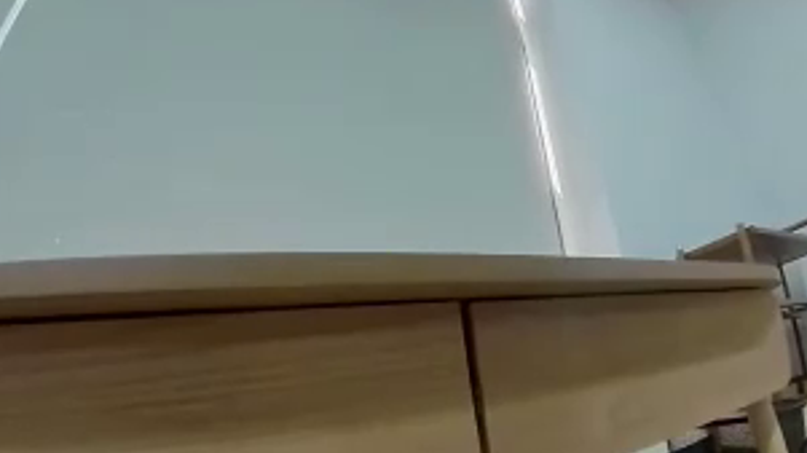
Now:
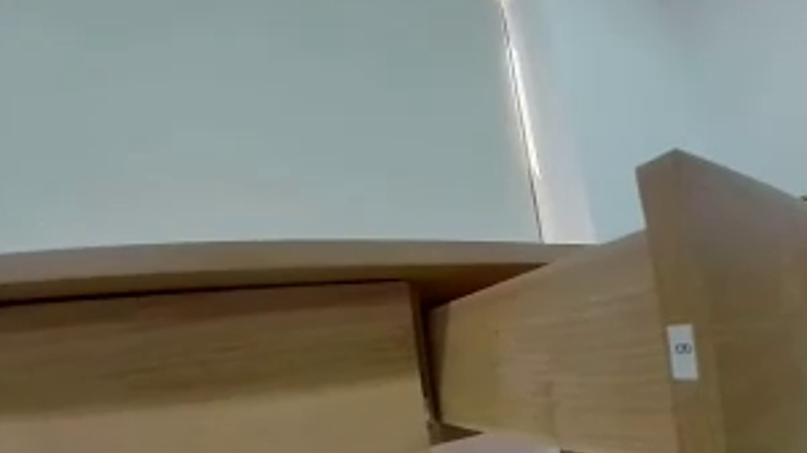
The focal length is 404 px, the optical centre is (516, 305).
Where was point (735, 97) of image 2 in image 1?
[752, 111]
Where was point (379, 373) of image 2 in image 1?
[426, 407]
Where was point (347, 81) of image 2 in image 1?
[365, 101]
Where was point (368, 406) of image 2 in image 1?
[414, 444]
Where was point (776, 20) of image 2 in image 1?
[789, 32]
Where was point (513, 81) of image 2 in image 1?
[531, 100]
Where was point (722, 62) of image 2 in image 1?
[737, 77]
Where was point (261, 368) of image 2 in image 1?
[291, 402]
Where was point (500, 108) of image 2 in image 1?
[518, 127]
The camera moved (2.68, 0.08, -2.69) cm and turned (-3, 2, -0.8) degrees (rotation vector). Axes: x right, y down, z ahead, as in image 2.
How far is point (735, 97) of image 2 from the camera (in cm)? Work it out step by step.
In image 1: (752, 111)
Lens distortion: too large to triangulate
Depth ≈ 166.4 cm
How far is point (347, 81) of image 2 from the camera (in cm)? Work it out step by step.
In image 1: (365, 101)
Lens distortion: too large to triangulate
Depth ≈ 101.9 cm
